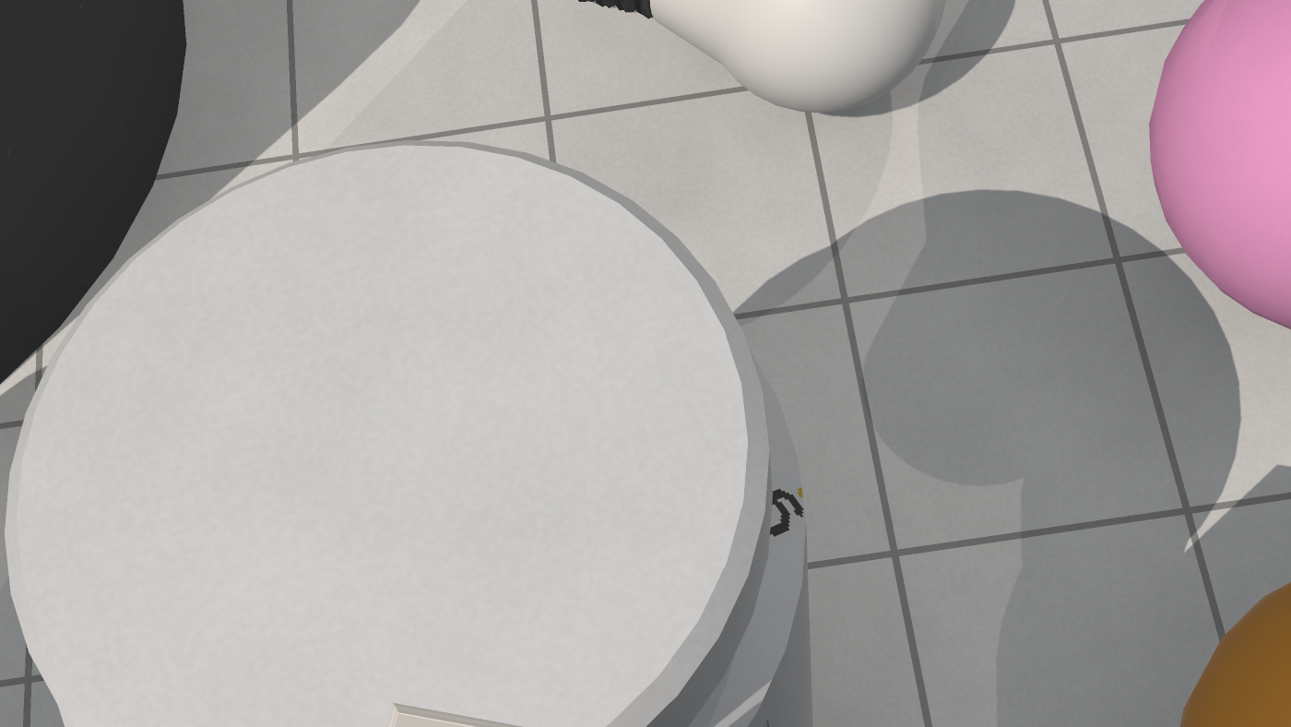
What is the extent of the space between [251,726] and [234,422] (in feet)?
0.104

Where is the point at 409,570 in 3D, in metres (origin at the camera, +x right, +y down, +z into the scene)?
(-0.022, 0.020, 0.181)

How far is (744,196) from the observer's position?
356 mm

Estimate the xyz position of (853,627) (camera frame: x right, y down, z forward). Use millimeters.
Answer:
(34, 44, 315)

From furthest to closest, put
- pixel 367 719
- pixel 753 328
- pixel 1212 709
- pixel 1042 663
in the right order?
pixel 753 328, pixel 1042 663, pixel 1212 709, pixel 367 719

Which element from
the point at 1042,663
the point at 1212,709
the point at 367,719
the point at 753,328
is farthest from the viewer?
the point at 753,328

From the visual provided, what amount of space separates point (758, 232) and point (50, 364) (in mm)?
178

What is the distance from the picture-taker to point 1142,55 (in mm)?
363

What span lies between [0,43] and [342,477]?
0.155 m

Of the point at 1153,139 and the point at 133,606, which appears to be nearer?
the point at 133,606

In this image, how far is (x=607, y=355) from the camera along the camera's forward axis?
190mm

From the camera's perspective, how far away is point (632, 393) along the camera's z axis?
0.188 m

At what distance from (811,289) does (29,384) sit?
0.145m

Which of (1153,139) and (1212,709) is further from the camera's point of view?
(1153,139)

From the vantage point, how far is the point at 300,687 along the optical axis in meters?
0.176

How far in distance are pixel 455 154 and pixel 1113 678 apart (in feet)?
0.524

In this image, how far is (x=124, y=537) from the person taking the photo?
0.608 feet

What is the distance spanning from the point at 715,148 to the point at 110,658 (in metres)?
0.205

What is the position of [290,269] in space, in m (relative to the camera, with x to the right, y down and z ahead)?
(-0.037, -0.010, 0.198)

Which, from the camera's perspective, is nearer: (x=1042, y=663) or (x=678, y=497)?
(x=678, y=497)

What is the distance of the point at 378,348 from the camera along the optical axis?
0.192 metres

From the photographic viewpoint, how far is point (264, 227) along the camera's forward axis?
0.658 feet

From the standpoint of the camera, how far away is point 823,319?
343 mm
